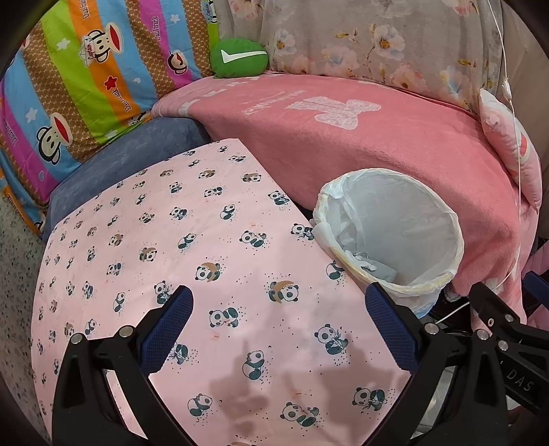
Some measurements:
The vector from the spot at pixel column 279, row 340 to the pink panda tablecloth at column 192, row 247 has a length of 18 centimetres.
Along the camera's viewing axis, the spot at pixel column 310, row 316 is 21 centimetres out.
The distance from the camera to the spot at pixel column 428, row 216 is 32 centimetres.
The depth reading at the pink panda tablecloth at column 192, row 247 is 28 centimetres.
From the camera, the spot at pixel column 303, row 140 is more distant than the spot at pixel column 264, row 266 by 20 centimetres.
